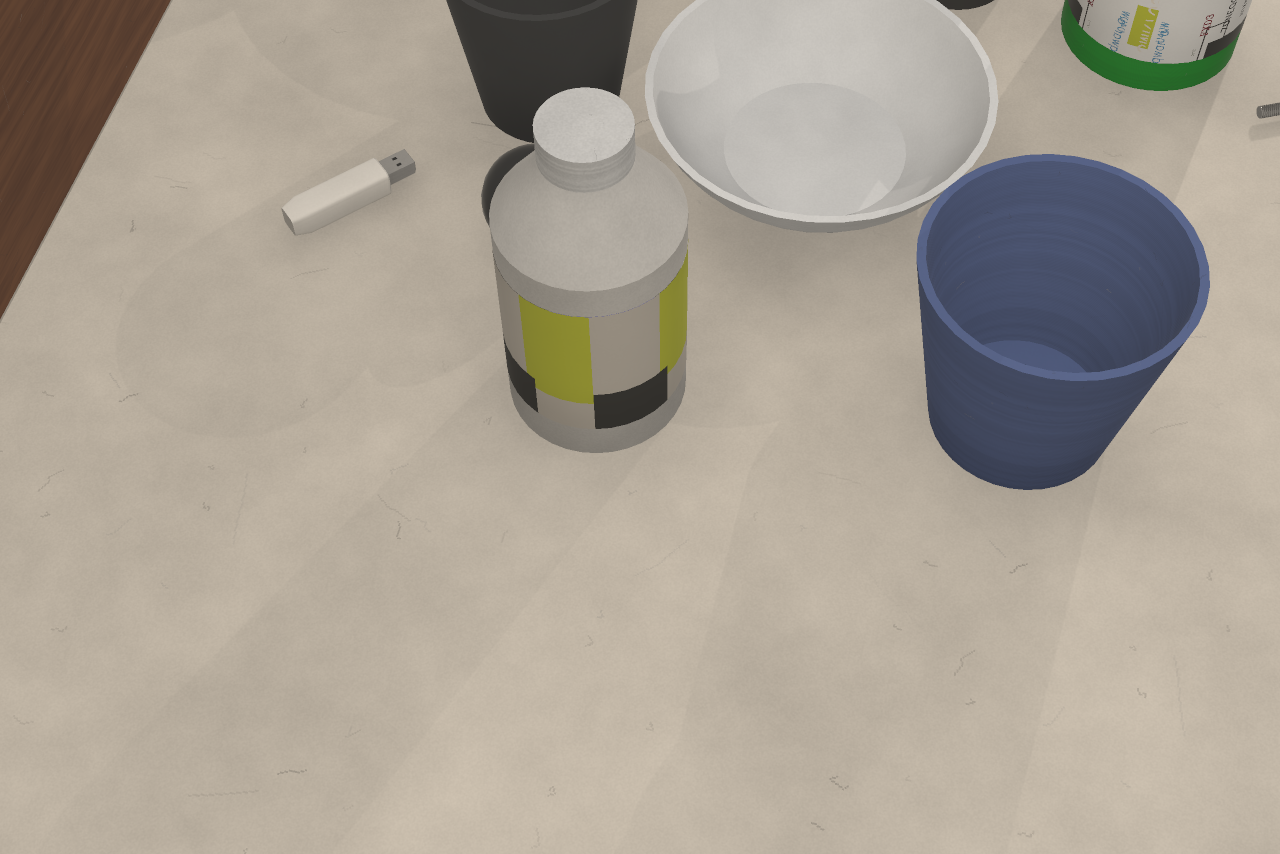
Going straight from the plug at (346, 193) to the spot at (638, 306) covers 16 centimeters.
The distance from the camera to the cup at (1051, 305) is 63 centimeters.
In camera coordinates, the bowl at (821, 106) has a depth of 71 centimeters.
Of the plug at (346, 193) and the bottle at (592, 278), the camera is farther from the plug.
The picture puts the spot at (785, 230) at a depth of 68 centimeters.
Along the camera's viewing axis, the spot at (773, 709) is 57 centimeters out.
